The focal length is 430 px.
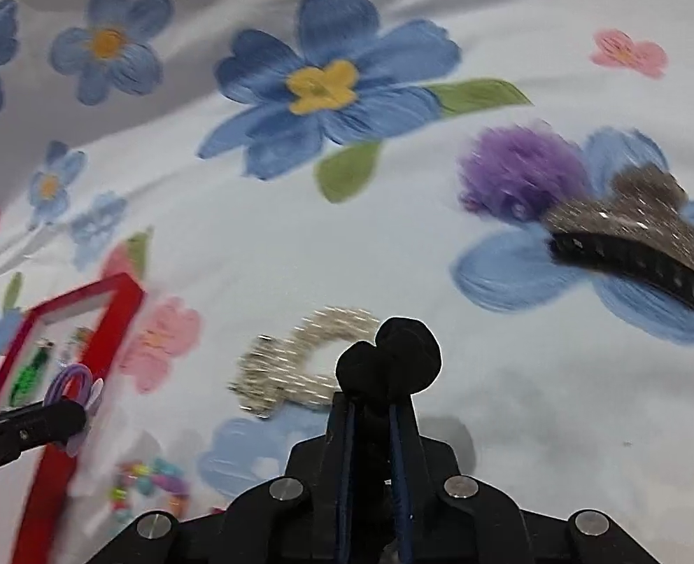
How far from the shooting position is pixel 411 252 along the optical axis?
247mm

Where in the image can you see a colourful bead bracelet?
(147, 485)

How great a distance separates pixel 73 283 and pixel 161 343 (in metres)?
0.248

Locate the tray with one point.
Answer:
(105, 331)

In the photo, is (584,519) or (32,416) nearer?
(584,519)

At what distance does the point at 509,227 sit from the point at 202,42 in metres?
0.414

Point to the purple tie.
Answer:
(75,384)

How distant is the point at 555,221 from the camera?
19.3cm

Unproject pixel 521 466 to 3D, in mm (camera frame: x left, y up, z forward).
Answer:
(-68, -72, 148)

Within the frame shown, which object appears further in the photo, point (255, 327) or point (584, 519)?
point (255, 327)

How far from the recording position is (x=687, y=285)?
0.153 metres

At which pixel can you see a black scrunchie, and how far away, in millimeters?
(393,355), 124 millimeters

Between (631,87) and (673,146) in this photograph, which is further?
(631,87)

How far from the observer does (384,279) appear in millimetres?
240

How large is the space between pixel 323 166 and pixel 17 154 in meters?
0.539

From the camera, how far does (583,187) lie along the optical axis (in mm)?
211

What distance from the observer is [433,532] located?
0.064m

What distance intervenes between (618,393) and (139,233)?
16.17 inches

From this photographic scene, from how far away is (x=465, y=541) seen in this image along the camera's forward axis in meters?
0.062

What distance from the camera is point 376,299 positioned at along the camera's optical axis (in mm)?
233

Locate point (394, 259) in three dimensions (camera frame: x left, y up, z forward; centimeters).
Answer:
(-2.7, 1.3, 24.8)
